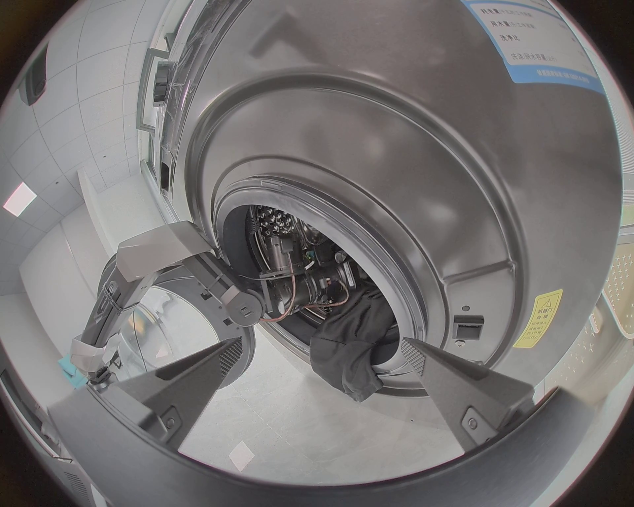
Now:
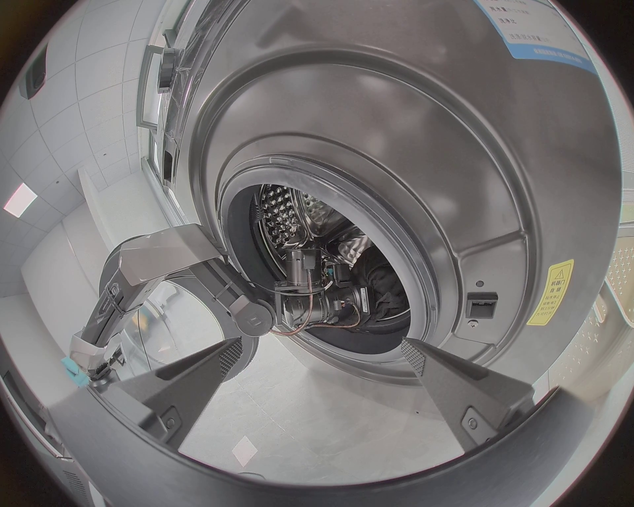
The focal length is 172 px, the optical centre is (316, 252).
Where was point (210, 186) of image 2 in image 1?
[205, 201]
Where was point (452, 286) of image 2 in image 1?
[439, 307]
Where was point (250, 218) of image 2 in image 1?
[246, 230]
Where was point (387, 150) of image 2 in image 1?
[375, 179]
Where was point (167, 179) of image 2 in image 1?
[165, 188]
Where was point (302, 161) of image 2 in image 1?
[292, 185]
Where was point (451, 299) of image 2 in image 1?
[438, 319]
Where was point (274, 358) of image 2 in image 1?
[271, 365]
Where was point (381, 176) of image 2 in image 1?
[368, 204]
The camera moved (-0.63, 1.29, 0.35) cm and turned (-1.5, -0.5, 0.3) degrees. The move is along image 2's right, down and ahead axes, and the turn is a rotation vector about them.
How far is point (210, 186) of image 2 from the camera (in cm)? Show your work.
Same point in image 1: (205, 201)
Lens distortion: too large to triangulate
Estimated depth: about 20.5 cm
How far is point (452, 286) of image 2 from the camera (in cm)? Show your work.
Same point in image 1: (439, 307)
Lens distortion: too large to triangulate
Estimated depth: about 9.9 cm
